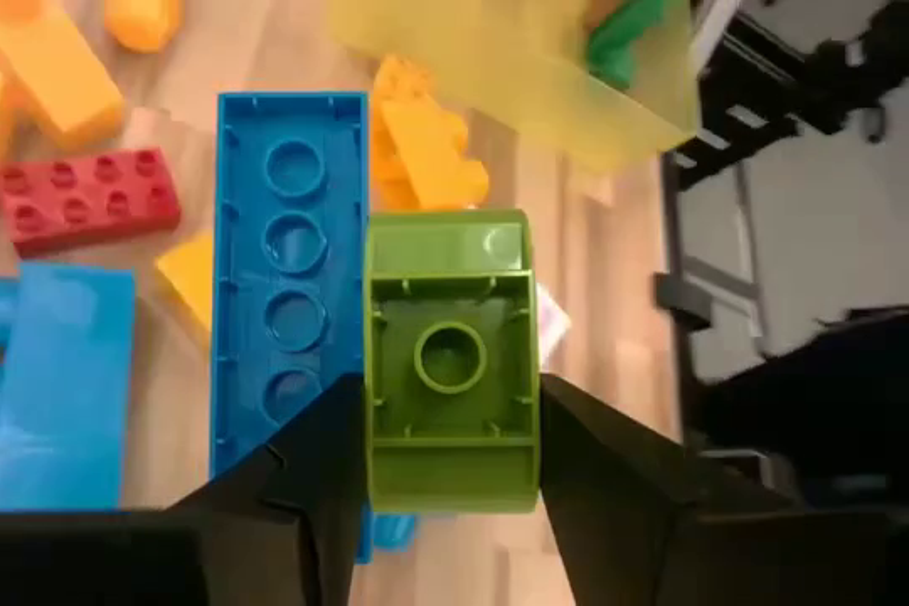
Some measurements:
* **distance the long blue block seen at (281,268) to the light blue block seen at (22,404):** 0.12 m
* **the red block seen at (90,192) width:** 0.04 m
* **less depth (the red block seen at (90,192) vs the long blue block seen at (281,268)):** the long blue block
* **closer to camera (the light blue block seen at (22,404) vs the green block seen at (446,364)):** the green block
